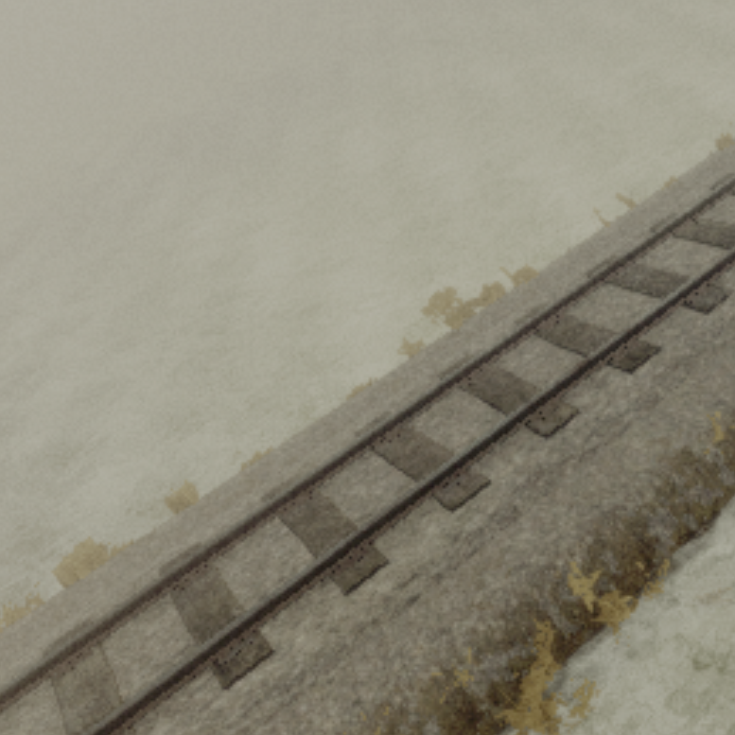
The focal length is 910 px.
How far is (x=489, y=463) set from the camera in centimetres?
1074

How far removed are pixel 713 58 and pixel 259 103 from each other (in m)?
20.7

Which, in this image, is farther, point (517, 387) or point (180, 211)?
point (180, 211)

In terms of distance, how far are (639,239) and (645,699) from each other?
7.34 m

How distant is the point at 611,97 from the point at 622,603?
18170 millimetres

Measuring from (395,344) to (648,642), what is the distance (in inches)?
334

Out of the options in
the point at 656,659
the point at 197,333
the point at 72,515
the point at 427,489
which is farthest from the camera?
the point at 197,333

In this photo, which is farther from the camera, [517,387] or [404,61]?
[404,61]

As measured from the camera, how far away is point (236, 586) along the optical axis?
1096 centimetres

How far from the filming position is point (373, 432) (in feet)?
39.1

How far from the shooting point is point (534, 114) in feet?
81.7

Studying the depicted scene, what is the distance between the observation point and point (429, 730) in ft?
28.7

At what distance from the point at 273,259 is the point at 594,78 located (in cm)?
1126

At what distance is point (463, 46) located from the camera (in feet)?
112

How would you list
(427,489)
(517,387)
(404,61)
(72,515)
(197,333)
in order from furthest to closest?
(404,61)
(197,333)
(72,515)
(517,387)
(427,489)

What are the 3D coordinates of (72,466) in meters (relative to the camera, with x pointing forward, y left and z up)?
(17.22, 4.94, -1.59)

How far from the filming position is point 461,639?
9.06 m

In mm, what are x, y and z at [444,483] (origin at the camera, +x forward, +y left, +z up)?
(10689, -950, -1295)

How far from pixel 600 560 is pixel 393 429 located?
3.61 m

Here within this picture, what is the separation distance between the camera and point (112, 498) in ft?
51.8

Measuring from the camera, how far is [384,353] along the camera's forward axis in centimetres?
1648

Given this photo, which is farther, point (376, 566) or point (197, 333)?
point (197, 333)
